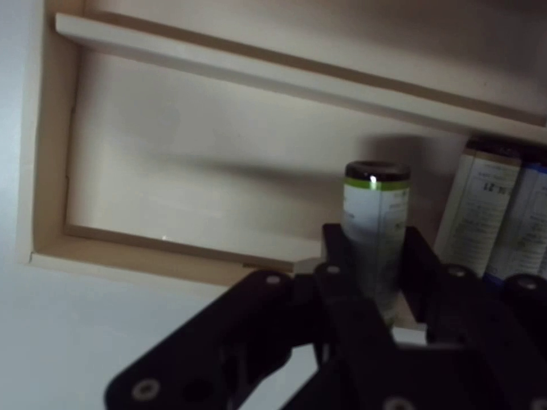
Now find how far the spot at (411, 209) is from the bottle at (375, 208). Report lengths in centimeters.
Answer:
5.5 cm
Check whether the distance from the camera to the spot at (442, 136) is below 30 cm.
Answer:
yes
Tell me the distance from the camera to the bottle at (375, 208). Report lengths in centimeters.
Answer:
14.9 cm
